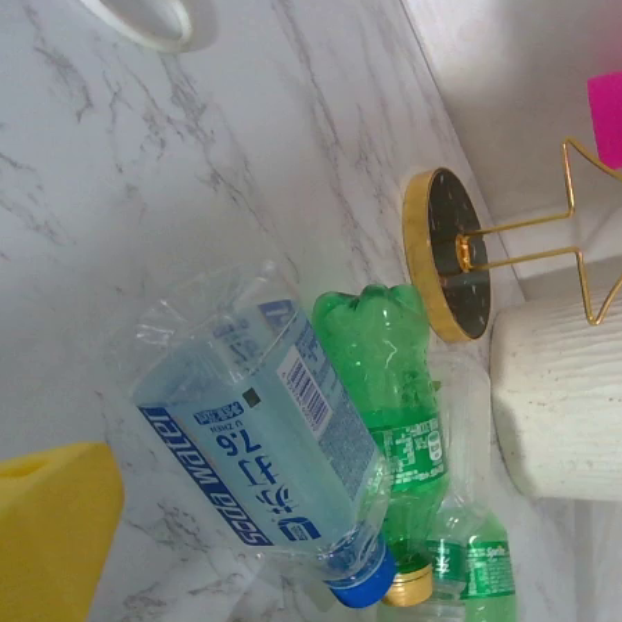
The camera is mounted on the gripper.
Which way would a fan aimed from the green bottle at pixel 395,391 at the blue-labelled bottle at pixel 255,439 push the air, left or right as seen by the camera? left
Cutting the photo along a vertical line between the green bottle at pixel 395,391 and the blue-labelled bottle at pixel 255,439, which half, left or right, would the blue-labelled bottle at pixel 255,439 end up in? left
Which statement about distance from the camera is false: the green bottle at pixel 395,391 is nearer or the blue-labelled bottle at pixel 255,439 is nearer? the green bottle is nearer
